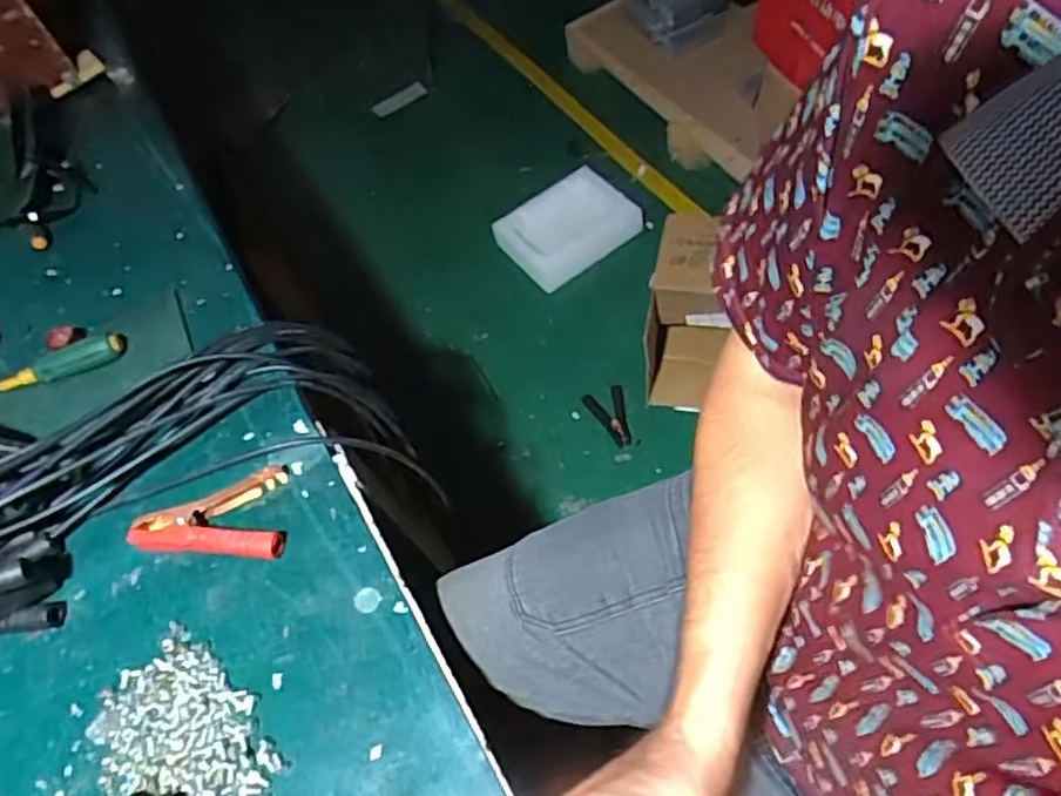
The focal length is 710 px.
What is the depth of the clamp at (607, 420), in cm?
151.6
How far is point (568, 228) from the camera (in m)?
1.758
